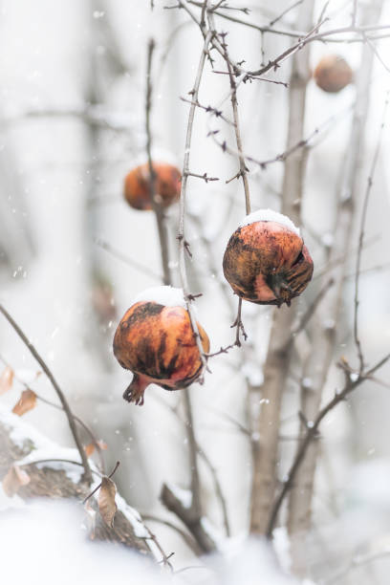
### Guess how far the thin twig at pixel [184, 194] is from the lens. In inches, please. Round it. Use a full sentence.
Seen from the camera, the thin twig at pixel [184, 194] lies at a depth of 26 in.

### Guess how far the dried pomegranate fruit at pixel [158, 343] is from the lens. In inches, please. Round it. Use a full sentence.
Seen from the camera, the dried pomegranate fruit at pixel [158, 343] lies at a depth of 27 in.

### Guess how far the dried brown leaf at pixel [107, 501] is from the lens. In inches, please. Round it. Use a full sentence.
Seen from the camera, the dried brown leaf at pixel [107, 501] lies at a depth of 30 in.

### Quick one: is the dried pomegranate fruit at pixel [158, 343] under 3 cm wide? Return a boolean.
False

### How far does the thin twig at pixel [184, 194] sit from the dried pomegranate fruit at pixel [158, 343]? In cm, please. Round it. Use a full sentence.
As the crow flies, the dried pomegranate fruit at pixel [158, 343] to the thin twig at pixel [184, 194] is 12 cm.

